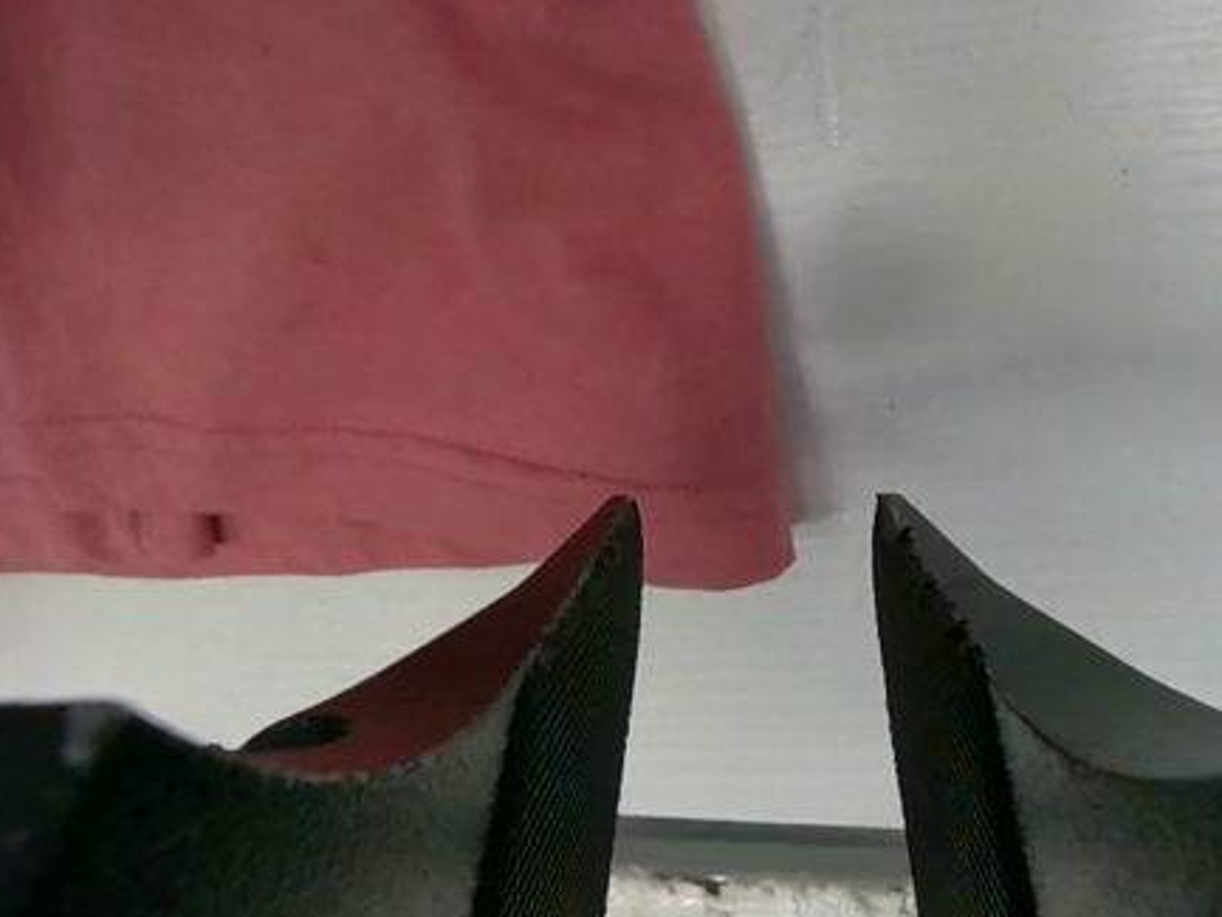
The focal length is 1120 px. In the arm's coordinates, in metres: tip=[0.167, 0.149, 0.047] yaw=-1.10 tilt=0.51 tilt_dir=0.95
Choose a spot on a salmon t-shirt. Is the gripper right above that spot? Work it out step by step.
Salmon t-shirt: at (300, 207)
Spot straight below the gripper: (821, 381)
Offset right in the picture ~ -0.091 m
Offset up in the picture ~ 0.025 m
Picture right, in the arm's axes = (cos(yaw), sin(yaw)) = (cos(-1.10), sin(-1.10)) = (0.454, -0.891)
Picture up, in the arm's axes = (-sin(yaw), cos(yaw)) = (0.891, 0.454)
Move = offset right * picture right + offset up * picture up = -0.091 * (0.454, -0.891) + 0.025 * (0.891, 0.454) = (-0.019, 0.092) m
Goal = tip + move = (0.167, 0.149) + (-0.019, 0.092) = (0.148, 0.241) m
Distance to move = sqrt((-0.019)**2 + 0.092**2) = 0.094 m
Lined up (within 0.02 m)? 0.094 >= 0.02, so no
